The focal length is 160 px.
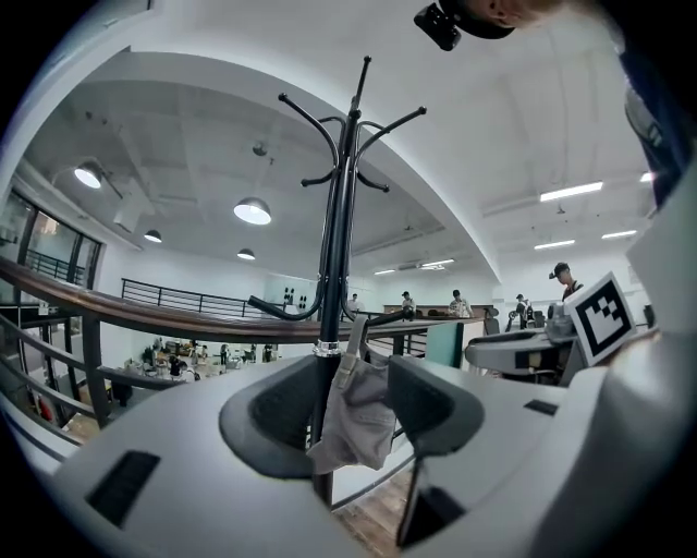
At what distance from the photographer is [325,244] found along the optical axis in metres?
0.287

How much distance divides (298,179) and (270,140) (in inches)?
34.48

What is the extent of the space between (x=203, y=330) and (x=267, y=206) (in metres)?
2.012

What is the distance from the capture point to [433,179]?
4.491ft

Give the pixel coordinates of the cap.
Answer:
[355, 419]

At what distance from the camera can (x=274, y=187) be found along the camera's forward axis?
9.132 ft

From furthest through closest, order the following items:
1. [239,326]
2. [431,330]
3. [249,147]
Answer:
[249,147]
[431,330]
[239,326]

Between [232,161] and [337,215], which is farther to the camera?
[232,161]

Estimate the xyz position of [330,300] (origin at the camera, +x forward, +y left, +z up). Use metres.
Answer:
(0.272, 0.034, -0.037)

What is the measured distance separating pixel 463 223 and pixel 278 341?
229.7cm

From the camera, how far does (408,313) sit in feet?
0.721

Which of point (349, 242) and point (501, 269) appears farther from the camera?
point (501, 269)

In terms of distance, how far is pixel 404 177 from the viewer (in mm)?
1207

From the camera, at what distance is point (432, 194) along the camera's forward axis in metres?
1.354

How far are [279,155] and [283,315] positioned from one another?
2898 millimetres

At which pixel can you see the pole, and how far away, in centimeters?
(332, 271), 27.9 centimeters

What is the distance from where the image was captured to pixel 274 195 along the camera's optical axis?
2987mm

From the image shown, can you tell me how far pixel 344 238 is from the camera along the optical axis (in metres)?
0.291

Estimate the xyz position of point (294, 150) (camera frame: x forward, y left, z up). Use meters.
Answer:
(2.057, 0.847, 1.926)
